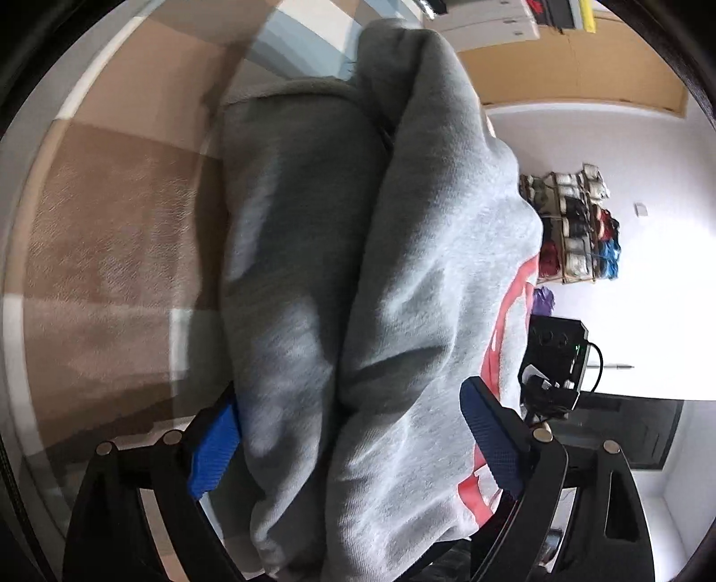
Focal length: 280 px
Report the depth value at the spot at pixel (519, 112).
About 5.4 ft.
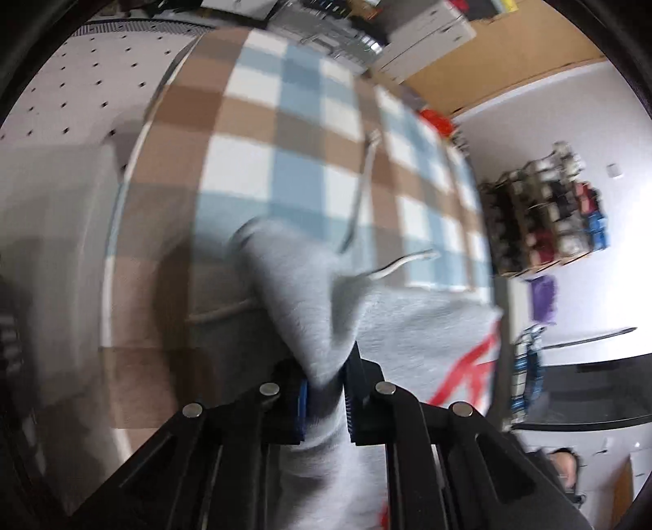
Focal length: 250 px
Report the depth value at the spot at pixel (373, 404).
About 0.3 ft.
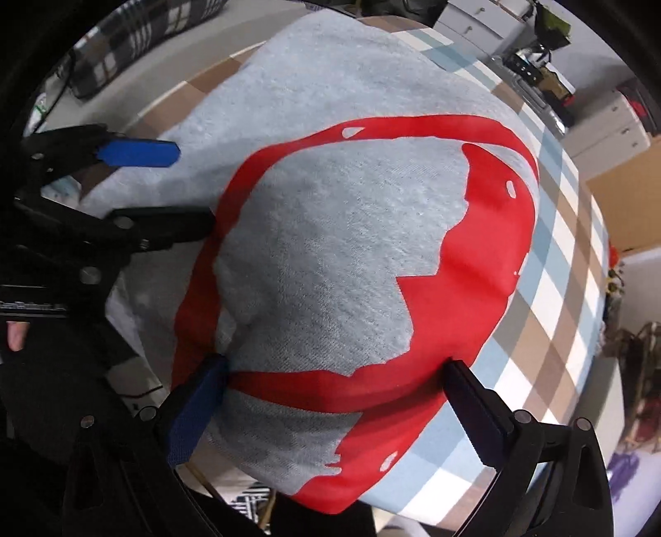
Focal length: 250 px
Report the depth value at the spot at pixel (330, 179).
About 0.3 ft.
